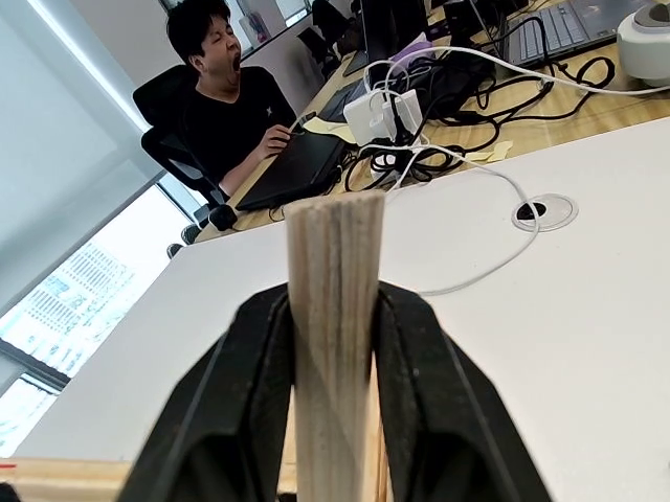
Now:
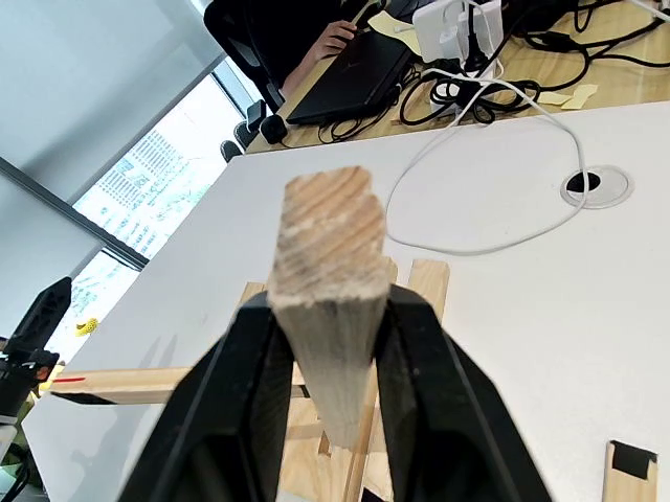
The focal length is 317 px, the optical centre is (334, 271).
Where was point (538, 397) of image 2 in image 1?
[576, 431]
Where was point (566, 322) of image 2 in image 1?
[571, 339]
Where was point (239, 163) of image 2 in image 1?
[187, 253]
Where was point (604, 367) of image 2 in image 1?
[630, 378]
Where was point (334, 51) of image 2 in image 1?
[275, 151]
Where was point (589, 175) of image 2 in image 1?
[535, 204]
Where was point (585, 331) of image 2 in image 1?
[594, 343]
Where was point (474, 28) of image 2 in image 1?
[398, 112]
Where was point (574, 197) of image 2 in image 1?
[527, 224]
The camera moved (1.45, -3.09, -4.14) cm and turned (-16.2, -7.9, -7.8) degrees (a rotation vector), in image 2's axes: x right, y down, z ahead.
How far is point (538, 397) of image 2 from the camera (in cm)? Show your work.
In image 1: (576, 431)
Lens distortion: small
With the camera's turn undone = (576, 431) rotated by (16.2, 7.9, 7.8) degrees = (600, 375)
Shift in x = 600 - 538 = 62 px
Pixels from centre = 600 - 334 = 266 px
Depth = (focal length * move right - pixels from centre * move ahead) / shift = (317 * 1.45 - 266 * (-4.14)) / 62 = (459.65 - (-1101.24)) / 62 = 1560.89 / 62 = 25.2 cm
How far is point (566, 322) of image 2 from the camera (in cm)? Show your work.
In image 1: (571, 339)
Lens distortion: small
With the camera's turn undone = (571, 339) rotated by (16.2, 7.9, 7.8) degrees = (630, 288)
Shift in x = 630 - 566 = 64 px
Pixels from centre = 630 - 334 = 296 px
Depth = (focal length * move right - pixels from centre * move ahead) / shift = (317 * 1.45 - 296 * (-4.14)) / 64 = (459.65 - (-1225.44)) / 64 = 1685.09 / 64 = 26.3 cm
